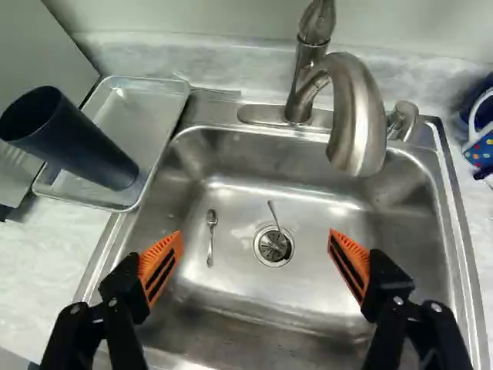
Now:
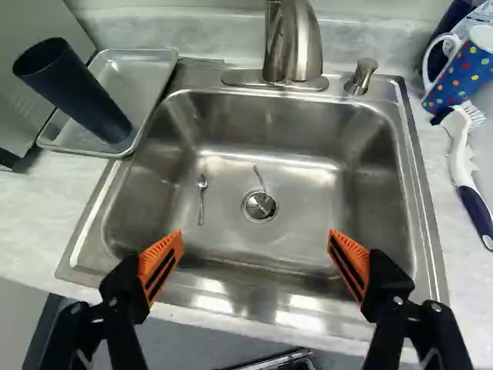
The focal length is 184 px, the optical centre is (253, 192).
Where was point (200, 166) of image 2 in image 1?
[210, 199]
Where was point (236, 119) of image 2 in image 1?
[251, 155]
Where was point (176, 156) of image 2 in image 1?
[184, 192]
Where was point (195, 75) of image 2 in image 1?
[209, 109]
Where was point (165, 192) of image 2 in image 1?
hidden
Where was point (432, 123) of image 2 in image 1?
[475, 177]
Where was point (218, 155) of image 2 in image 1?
[230, 188]
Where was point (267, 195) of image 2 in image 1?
[282, 234]
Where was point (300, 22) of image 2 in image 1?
[360, 100]
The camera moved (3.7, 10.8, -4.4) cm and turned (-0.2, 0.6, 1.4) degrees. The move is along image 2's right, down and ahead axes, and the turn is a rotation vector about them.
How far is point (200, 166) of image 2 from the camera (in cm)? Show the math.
In image 1: (210, 199)
Lens distortion: small
Without the rotation = (210, 199) rotated by (0.2, -0.6, -1.4) degrees = (208, 199)
Shift in y = 199 − 166 = 33 px
Pixels from centre = 199 − 192 = 7 px
Depth = (focal length × move down − pixels from centre × move ahead) / shift = (184 × 10.8 − 7 × (-4.4)) / 33 = (1987.2 − (-30.8)) / 33 = 2018 / 33 = 61.2 cm
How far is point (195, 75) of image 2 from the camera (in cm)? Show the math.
In image 1: (209, 109)
Lens distortion: small
Without the rotation = (209, 109) rotated by (0.2, -0.6, -1.4) degrees = (205, 109)
Shift in y = 109 − 75 = 34 px
Pixels from centre = 109 − 192 = -83 px
Depth = (focal length × move down − pixels from centre × move ahead) / shift = (184 × 10.8 − (-83) × (-4.4)) / 34 = (1987.2 − 365.2) / 34 = 1622 / 34 = 47.7 cm
